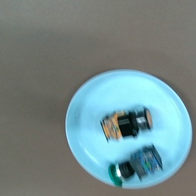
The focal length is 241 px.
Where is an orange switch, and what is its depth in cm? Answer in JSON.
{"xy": [126, 125], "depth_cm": 33.2}
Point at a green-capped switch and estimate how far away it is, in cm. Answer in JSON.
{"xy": [135, 166], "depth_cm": 35.6}
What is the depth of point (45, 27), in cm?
32.5
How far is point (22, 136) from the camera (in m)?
0.40
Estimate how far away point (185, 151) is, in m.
0.35
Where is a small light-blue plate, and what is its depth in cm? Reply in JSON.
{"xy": [89, 101], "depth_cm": 35.6}
